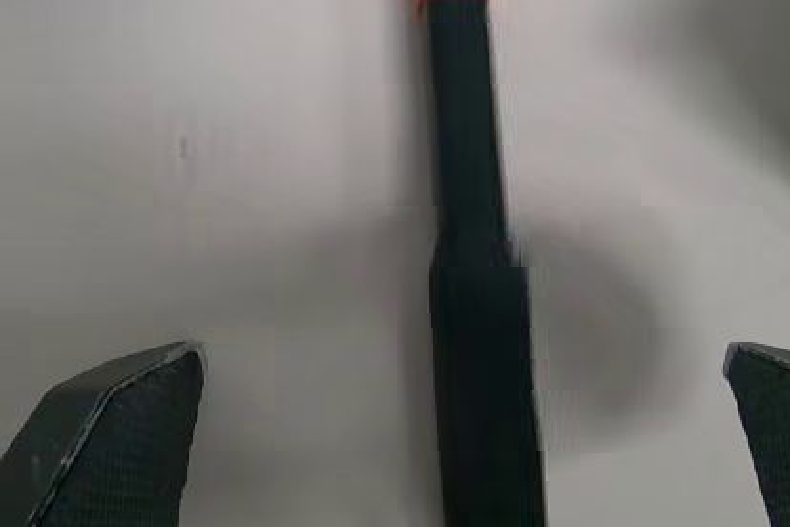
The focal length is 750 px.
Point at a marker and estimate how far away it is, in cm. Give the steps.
Pixel: (478, 354)
Edges: (430, 300), (528, 293)
Apparent size = √((528 - 430)² + (300 - 293)²) = 98 px
True size ≈ 1.4 cm
Distance from the camera = focal length · true size / apparent size = 750 · 1.4 / 98 = 10.7 cm
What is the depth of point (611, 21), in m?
0.112
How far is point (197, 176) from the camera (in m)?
0.105
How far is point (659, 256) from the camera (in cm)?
11.1
